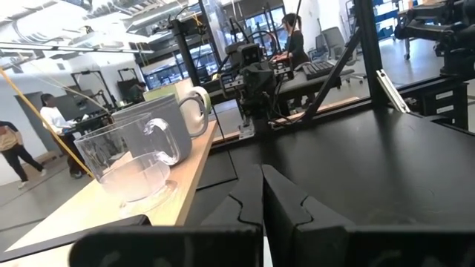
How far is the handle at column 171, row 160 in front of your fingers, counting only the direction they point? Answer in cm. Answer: 10.9 cm.
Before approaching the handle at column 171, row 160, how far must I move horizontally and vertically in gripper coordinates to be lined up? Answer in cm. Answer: 7.5 cm left; 4.4 cm down.
